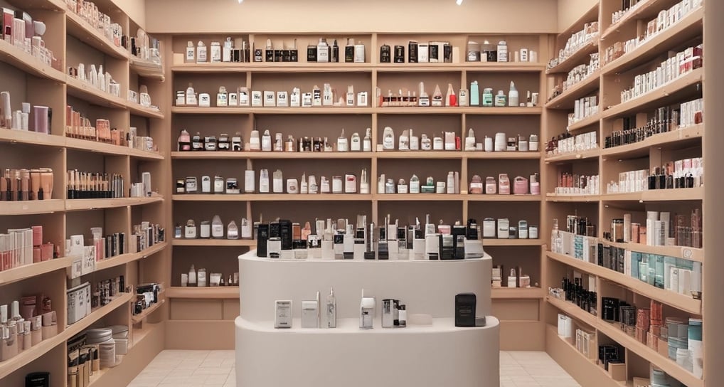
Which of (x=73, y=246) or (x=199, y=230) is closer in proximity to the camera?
(x=73, y=246)

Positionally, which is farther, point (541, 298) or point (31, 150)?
point (541, 298)

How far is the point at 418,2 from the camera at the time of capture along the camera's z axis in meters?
7.81

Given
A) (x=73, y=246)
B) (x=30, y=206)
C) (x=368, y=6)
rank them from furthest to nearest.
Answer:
1. (x=368, y=6)
2. (x=73, y=246)
3. (x=30, y=206)

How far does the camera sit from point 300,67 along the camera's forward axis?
7.82 m

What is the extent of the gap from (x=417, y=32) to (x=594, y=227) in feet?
10.7

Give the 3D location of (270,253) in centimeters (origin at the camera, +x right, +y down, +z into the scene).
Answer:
(-78, 51, 530)

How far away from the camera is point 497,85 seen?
8.19m

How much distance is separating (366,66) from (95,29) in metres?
3.32

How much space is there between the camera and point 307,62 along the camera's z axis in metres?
7.90

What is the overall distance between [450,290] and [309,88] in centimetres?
400

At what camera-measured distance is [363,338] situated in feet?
16.0

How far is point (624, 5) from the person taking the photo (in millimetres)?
5590

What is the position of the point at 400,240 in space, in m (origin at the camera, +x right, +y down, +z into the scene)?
(0.33, 0.40, 5.34)

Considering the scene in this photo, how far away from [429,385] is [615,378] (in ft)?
6.08

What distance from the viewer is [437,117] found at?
26.9 feet

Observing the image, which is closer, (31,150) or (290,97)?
(31,150)

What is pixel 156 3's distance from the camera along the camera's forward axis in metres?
7.71

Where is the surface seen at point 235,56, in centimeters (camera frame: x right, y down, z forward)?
(-160, -174, 788)

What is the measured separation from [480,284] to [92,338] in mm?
3632

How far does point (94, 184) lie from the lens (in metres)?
5.59

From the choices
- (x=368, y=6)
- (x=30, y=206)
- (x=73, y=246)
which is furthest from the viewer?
(x=368, y=6)

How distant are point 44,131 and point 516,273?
5.81 m
